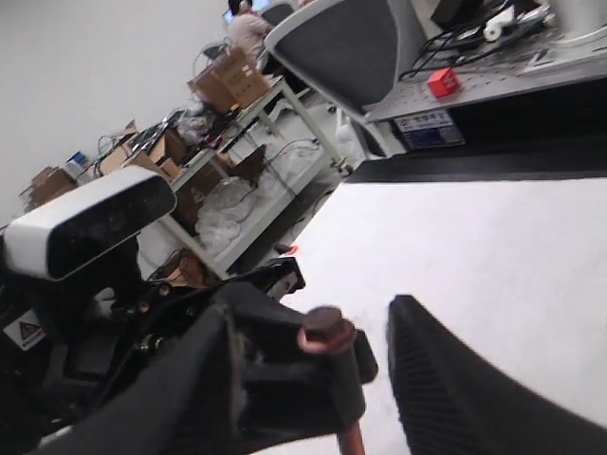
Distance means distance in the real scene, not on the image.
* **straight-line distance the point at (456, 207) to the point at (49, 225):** 52 cm
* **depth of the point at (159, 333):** 20 cm
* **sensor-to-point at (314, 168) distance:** 316 cm
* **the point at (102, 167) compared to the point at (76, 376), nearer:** The point at (76, 376)
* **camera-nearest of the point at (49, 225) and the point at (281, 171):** The point at (49, 225)
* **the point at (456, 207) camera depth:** 61 cm
